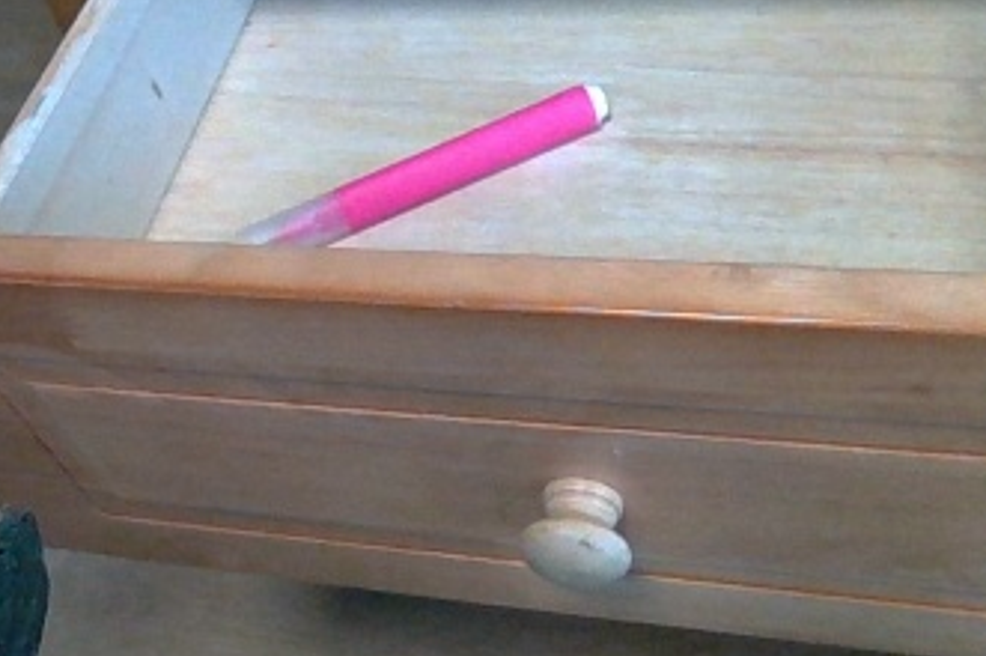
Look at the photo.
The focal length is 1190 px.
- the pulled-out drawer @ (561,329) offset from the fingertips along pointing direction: 11.3 centimetres
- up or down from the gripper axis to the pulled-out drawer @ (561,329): Down
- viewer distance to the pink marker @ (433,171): 39.1 centimetres
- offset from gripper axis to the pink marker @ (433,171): Left 0.2 centimetres / down 9.6 centimetres
